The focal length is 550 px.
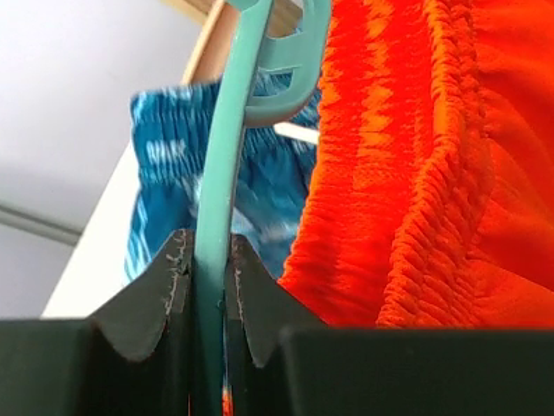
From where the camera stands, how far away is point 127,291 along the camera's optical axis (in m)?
0.099

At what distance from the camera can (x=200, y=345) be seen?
0.108 meters

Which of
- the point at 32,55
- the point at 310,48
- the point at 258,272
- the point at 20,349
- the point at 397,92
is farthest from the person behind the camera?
the point at 32,55

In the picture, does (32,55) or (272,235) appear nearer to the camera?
(272,235)

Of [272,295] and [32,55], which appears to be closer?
[272,295]

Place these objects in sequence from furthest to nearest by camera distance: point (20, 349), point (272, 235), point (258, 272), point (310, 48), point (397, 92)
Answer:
point (272, 235)
point (397, 92)
point (310, 48)
point (258, 272)
point (20, 349)

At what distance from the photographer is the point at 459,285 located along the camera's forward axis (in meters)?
0.141

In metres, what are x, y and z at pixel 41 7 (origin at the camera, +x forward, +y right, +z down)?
(0.513, -0.234, -0.199)

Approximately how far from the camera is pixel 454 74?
0.160 m

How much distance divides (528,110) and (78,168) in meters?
0.681

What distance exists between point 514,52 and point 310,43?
0.231ft

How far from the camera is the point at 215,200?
11.3cm

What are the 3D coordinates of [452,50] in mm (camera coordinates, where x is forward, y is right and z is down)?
(163, 51, -46)

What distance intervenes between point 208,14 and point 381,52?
158mm

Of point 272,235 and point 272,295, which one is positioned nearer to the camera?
point 272,295

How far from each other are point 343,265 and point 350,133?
4.4cm

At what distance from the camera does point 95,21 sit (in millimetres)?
533

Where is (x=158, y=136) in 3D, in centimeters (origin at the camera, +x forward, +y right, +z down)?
(24.1, -5.3, -3.2)

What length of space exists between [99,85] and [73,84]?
0.031 m

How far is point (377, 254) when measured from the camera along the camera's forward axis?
15.2cm

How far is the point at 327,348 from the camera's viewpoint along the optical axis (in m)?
0.036

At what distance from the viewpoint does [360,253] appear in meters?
0.154
